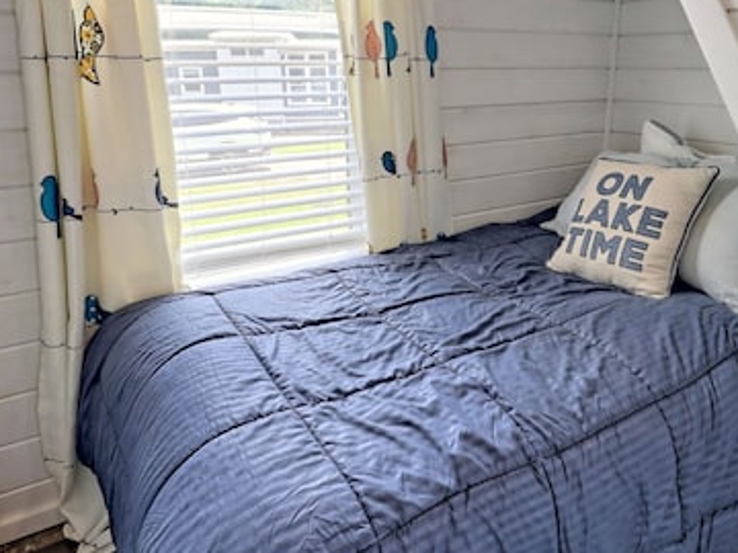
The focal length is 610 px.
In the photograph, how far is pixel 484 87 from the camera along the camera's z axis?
219 centimetres

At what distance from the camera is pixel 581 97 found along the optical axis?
7.95 feet

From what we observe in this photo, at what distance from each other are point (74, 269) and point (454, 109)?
4.26ft

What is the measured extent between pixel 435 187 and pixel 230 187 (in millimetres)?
676

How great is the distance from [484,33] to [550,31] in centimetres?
32

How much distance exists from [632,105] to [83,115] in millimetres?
2004

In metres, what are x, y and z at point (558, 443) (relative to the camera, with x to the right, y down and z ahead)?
(0.36, 0.31, 1.13)

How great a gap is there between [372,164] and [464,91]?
489 mm

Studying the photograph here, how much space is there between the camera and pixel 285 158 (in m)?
1.99

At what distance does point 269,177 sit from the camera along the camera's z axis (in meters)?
1.99

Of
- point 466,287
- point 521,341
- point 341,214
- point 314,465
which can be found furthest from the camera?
point 341,214

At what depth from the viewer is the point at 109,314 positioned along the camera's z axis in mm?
1759

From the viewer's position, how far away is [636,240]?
171 centimetres

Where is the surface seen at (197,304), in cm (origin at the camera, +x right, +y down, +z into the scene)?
(-44, 7, 169)

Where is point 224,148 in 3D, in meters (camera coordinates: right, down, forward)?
(-0.43, -0.39, 1.88)

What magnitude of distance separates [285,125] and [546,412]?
48.6 inches

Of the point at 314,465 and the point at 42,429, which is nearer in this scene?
the point at 314,465

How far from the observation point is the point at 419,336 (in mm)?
1499

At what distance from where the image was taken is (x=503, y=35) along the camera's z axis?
2.17 metres

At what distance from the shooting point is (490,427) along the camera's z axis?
1.15 m

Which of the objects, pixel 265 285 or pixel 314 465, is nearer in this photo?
pixel 314 465

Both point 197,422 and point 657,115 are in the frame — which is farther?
point 657,115

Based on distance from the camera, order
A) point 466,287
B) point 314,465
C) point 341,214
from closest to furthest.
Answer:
point 314,465
point 466,287
point 341,214
